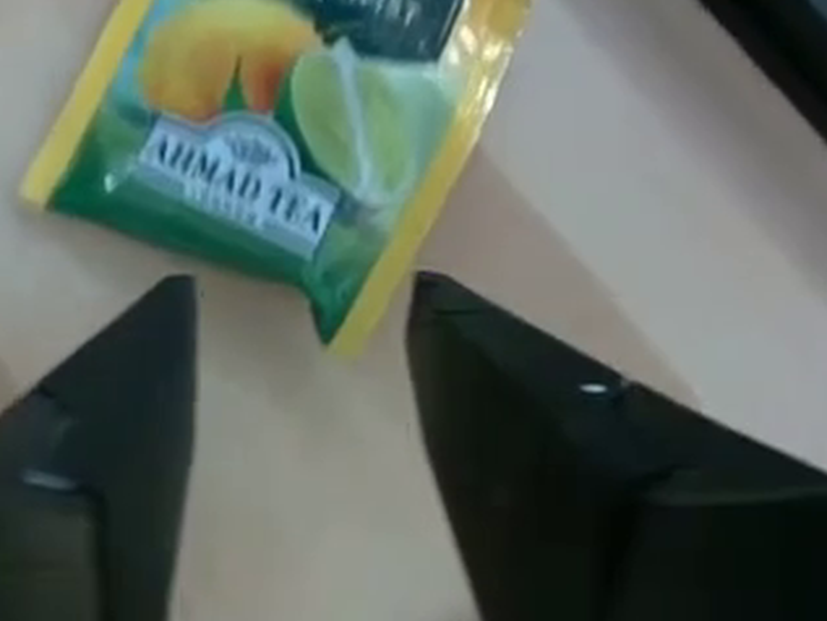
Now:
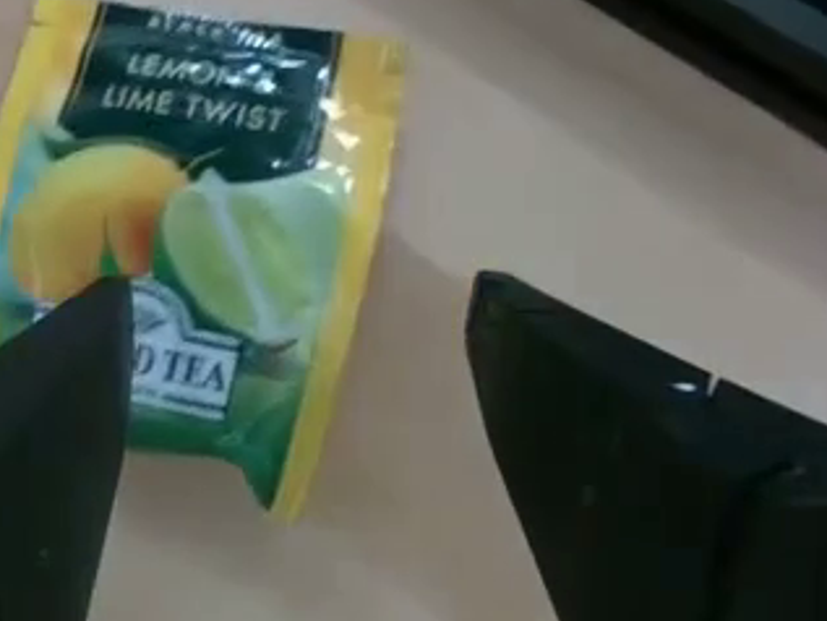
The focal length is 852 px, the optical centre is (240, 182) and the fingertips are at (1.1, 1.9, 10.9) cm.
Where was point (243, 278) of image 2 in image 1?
[354, 141]
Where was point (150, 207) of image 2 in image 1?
[282, 58]
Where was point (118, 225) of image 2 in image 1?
[250, 66]
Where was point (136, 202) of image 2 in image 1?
[270, 51]
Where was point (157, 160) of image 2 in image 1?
[297, 19]
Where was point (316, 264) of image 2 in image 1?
[419, 147]
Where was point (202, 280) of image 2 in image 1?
[317, 133]
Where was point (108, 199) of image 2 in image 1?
[244, 42]
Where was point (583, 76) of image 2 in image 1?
[666, 49]
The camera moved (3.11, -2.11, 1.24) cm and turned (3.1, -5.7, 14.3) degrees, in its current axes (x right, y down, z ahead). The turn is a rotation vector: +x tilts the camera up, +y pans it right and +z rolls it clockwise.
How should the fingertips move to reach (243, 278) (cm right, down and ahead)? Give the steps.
In image 1: (354, 141)
Lens distortion: small
With the camera's turn undone = (354, 141) rotated by (-3.1, 5.7, -14.3) degrees = (432, 148)
Disparity in x = 432 − 243 = 189 px
Pixels from centre = 432 − 240 = 192 px
Depth = (focal length × move right − pixels from centre × move ahead) / disparity = (852 × 3.11 − 192 × 1.24) / 189 = (2649.72 − 238.08) / 189 = 2411.64 / 189 = 12.8 cm
Right of the camera = (x − centre x) × depth / focal length = (243 − 240) × 12.8 / 852 = 0.0 cm
Down from the camera = (y − centre y) × depth / focal length = (278 − 182) × 12.8 / 852 = 1.4 cm
From the fingertips = (right, down, depth) − fingertips = (0.0, 1.4, 12.8) − (1.1, 1.9, 10.9) = (-1.1, -0.5, 1.9) cm
Between the fingers? no
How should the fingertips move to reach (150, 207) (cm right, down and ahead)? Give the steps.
In image 1: (282, 58)
Lens distortion: small
With the camera's turn undone = (282, 58) rotated by (-3.1, 5.7, -14.3) degrees = (340, 86)
Disparity in x = 340 − 150 = 190 px
Pixels from centre = 340 − 240 = 100 px
Depth = (focal length × move right − pixels from centre × move ahead) / disparity = (852 × 3.11 − 100 × 1.24) / 190 = (2649.72 − 124) / 190 = 2525.72 / 190 = 13.3 cm
Right of the camera = (x − centre x) × depth / focal length = (150 − 240) × 13.3 / 852 = -1.4 cm
Down from the camera = (y − centre y) × depth / focal length = (207 − 182) × 13.3 / 852 = 0.4 cm
From the fingertips = (right, down, depth) − fingertips = (-1.4, 0.4, 13.3) − (1.1, 1.9, 10.9) = (-2.5, -1.5, 2.4) cm
Between the fingers? no
